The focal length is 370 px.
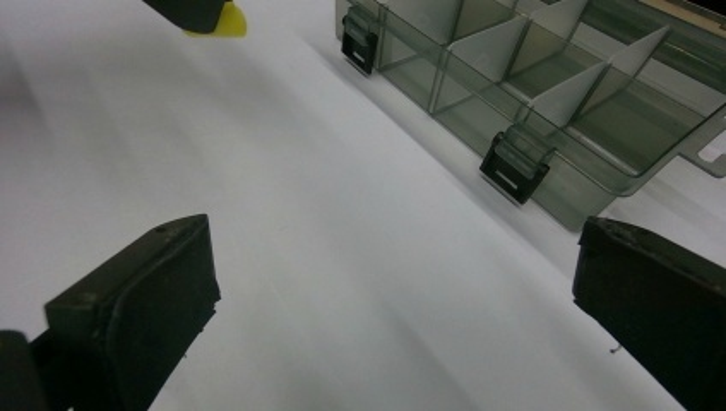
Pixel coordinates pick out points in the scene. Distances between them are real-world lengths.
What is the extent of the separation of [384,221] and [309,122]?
0.073m

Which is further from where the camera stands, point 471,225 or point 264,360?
point 471,225

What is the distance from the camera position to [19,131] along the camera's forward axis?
18.1 cm

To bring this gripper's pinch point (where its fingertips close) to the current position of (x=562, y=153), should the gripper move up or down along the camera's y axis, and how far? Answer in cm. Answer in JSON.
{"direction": "up", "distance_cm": 2.7}

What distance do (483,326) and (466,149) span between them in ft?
0.307

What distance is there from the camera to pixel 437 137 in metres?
0.200

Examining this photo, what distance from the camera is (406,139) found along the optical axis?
0.198 meters

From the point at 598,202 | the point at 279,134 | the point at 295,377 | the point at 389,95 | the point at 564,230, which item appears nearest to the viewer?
the point at 295,377

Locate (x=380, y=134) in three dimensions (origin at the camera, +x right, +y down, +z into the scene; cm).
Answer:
(1.0, -3.8, 19.9)

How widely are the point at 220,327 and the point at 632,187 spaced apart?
0.160 m

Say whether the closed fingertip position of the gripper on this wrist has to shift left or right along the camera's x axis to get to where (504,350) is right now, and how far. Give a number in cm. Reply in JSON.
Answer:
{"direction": "right", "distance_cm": 4.3}

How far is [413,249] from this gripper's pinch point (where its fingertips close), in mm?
50

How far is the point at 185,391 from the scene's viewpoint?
0.121 metres

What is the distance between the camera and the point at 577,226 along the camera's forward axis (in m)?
0.164

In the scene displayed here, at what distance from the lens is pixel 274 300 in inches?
5.55

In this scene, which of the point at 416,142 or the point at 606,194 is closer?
the point at 606,194

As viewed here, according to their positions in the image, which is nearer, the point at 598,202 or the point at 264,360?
the point at 264,360

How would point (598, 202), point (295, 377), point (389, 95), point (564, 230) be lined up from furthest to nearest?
1. point (389, 95)
2. point (564, 230)
3. point (598, 202)
4. point (295, 377)

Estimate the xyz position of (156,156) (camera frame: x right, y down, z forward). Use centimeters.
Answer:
(-9.9, -2.3, 17.8)

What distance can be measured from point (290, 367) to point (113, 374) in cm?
8.3

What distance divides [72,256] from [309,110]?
12.6 centimetres

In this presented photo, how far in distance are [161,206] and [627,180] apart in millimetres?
186

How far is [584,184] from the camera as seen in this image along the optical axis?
14.9cm

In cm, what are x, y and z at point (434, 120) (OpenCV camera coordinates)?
(4.0, -4.7, 20.8)

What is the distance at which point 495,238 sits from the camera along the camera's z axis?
16.4 centimetres

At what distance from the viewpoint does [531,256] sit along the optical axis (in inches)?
6.32

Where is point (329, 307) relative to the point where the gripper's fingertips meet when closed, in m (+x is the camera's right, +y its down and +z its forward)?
(-0.021, 0.032, 0.029)
